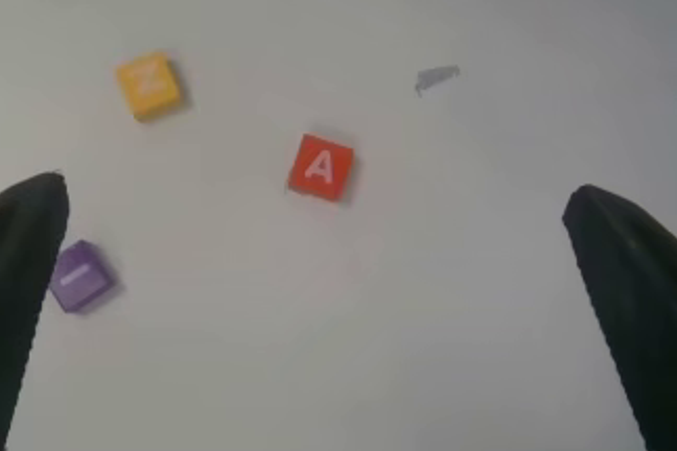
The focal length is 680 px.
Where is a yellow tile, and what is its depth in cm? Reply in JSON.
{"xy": [149, 84], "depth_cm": 38.1}
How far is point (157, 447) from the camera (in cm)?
37.1
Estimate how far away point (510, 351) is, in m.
0.378
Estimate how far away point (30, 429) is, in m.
0.372
